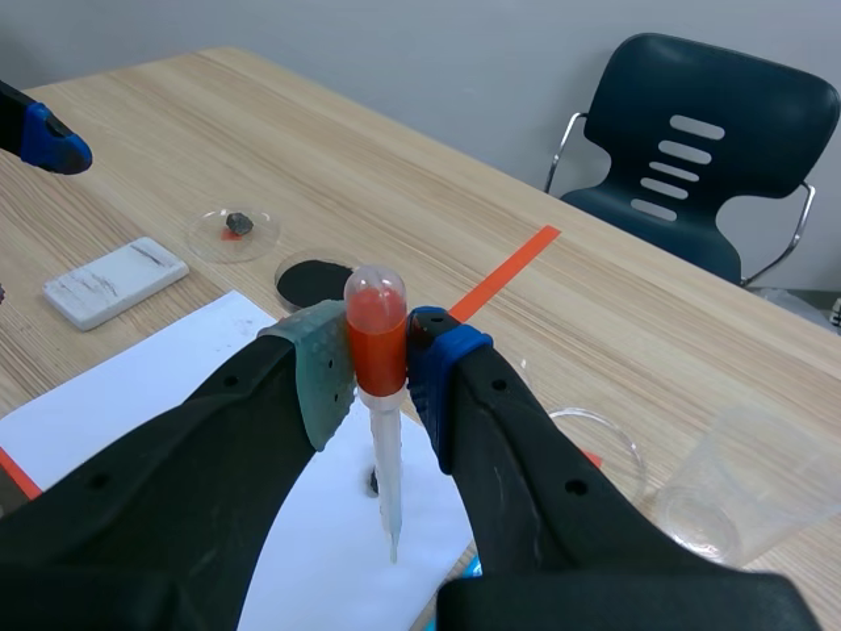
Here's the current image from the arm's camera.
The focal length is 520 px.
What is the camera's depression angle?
45°
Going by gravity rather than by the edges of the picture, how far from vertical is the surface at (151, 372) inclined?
90°
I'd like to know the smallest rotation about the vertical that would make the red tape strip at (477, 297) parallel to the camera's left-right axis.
52°
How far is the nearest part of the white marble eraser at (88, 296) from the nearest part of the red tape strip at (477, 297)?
24.6 centimeters
